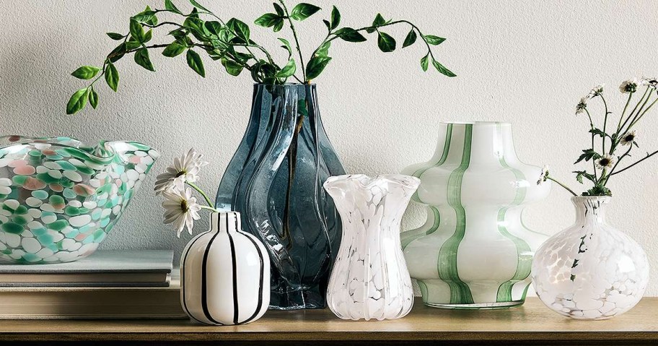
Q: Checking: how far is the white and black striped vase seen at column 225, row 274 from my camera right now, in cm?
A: 124.0 cm.
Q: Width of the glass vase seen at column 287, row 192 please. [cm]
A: 16.3 cm.
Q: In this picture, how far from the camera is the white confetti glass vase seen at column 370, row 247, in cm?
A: 128.8 cm.
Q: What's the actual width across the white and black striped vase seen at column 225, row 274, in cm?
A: 10.2 cm.
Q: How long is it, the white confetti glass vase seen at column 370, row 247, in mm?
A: 169 mm.
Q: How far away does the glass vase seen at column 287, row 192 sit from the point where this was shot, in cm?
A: 133.9 cm.
